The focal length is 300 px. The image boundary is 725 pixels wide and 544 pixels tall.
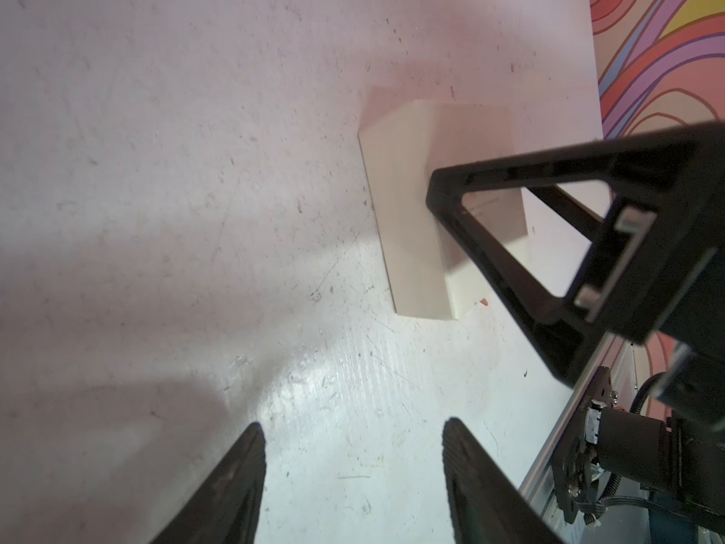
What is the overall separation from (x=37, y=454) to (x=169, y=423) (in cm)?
2.9

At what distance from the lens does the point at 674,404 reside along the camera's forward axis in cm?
9.5

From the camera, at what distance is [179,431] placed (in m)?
0.097

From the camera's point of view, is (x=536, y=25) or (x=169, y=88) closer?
(x=169, y=88)

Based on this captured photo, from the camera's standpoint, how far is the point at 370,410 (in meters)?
0.152

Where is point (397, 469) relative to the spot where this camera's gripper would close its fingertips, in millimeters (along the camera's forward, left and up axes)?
(68, -22, -49)

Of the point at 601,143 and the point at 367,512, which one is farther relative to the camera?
the point at 367,512

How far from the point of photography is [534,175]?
4.14 inches

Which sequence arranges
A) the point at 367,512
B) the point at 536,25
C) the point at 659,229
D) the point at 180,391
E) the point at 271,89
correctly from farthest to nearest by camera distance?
the point at 536,25 → the point at 367,512 → the point at 271,89 → the point at 180,391 → the point at 659,229

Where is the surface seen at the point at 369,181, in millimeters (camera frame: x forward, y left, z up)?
(153, -3, 43)

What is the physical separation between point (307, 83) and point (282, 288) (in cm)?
8.4

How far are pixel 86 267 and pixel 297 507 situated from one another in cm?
11.3

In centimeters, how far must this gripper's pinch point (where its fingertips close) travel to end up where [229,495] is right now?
3.8

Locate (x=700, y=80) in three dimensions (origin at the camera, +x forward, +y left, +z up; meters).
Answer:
(0.440, -0.471, 0.251)

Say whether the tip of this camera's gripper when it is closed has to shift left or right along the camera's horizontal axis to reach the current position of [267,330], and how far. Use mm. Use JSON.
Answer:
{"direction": "left", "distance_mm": 33}

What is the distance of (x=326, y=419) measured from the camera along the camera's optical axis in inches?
5.29

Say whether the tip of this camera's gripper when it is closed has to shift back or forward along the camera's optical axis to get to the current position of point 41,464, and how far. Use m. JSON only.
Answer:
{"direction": "back", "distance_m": 0.020}

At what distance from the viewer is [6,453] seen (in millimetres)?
72

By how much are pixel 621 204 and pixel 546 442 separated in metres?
0.291

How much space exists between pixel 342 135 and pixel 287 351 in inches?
3.74

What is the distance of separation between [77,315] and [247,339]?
0.049 meters

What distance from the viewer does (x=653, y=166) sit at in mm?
78

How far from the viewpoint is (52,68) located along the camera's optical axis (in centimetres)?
7.8

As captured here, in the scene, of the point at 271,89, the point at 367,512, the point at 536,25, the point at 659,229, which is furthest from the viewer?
the point at 536,25

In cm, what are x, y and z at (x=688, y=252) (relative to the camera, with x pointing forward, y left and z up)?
(7.4, -7.6, 0.4)

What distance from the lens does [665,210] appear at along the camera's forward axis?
75 mm

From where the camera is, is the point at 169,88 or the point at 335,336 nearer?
the point at 169,88
